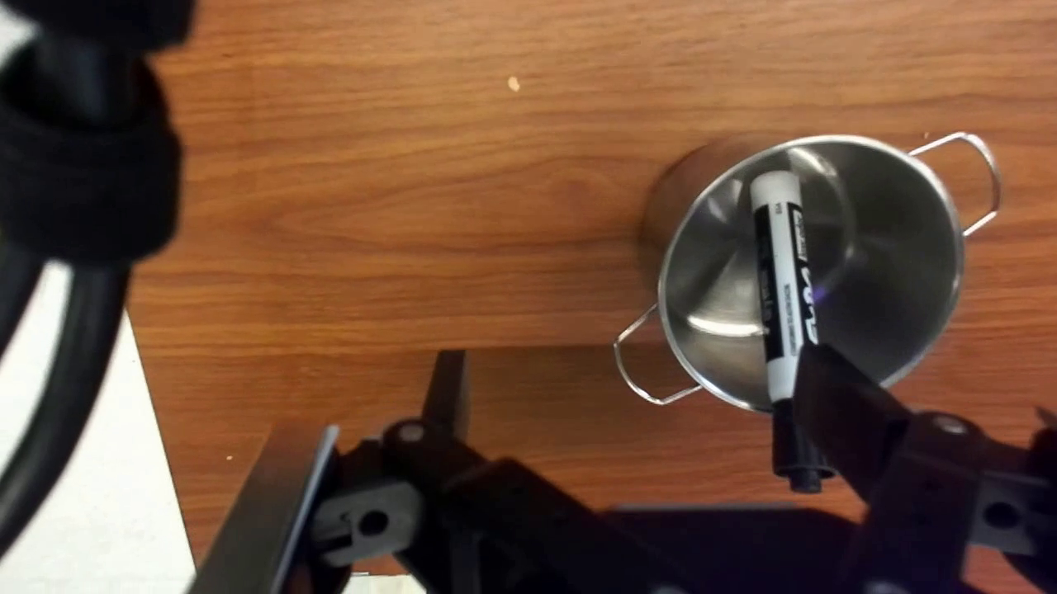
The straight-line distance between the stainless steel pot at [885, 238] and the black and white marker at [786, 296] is 5.1 cm.
